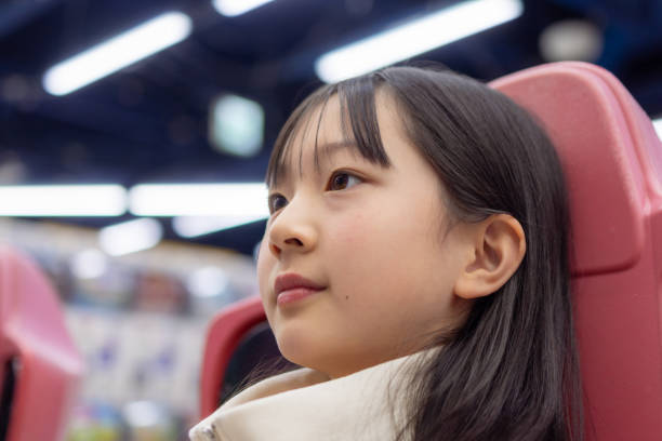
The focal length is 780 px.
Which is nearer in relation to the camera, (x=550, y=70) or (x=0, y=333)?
(x=550, y=70)

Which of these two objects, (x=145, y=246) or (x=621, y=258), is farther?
(x=145, y=246)

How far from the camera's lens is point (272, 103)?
5191 millimetres

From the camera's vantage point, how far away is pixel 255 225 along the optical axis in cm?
778

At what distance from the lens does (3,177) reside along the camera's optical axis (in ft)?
20.3

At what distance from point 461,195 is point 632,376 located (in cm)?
23

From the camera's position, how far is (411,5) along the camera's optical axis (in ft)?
13.6

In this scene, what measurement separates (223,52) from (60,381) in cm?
380

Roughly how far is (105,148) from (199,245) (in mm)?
2383

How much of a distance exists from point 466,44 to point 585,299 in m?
3.74

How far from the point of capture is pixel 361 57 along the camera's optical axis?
4.03 metres

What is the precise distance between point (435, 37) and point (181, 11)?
1224mm

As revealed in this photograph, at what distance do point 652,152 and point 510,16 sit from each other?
9.07ft

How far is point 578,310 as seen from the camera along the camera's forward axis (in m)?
0.79

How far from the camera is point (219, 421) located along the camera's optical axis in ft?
2.26

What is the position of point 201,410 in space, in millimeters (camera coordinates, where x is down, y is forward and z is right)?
(296, 1211, -202)

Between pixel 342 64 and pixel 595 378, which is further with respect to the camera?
pixel 342 64

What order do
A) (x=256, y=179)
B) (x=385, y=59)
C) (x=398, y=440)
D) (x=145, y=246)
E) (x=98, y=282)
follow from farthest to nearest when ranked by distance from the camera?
(x=145, y=246) > (x=256, y=179) > (x=385, y=59) > (x=98, y=282) > (x=398, y=440)

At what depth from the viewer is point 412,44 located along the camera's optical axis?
12.4 ft

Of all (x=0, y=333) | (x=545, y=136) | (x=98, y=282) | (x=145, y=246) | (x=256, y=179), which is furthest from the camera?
(x=145, y=246)

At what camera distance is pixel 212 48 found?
15.9 feet

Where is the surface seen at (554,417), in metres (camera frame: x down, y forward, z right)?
(0.18, 0.70, 0.20)

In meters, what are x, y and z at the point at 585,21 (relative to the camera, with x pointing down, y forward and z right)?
(-1.05, 4.09, 1.34)
